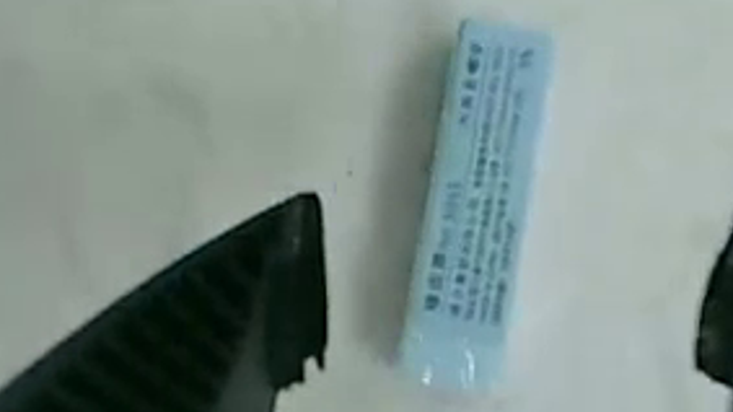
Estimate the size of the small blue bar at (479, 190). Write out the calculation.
Physical span ≈ 5.7 cm
Edge pixels: (445, 386), (509, 24)
Apparent span = √((509 - 445)² + (386 - 24)²) = 368 px
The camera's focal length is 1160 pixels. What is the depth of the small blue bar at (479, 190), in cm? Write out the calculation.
Depth = focal length × physical span / apparent span = 1160 × 5.7 / 368 = 18.0 cm
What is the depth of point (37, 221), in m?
0.192
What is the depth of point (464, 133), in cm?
18.2
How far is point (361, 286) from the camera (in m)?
0.191
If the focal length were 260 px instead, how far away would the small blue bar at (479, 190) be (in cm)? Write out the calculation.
Depth = focal length × physical span / apparent span = 260 × 5.7 / 368 = 4.0 cm
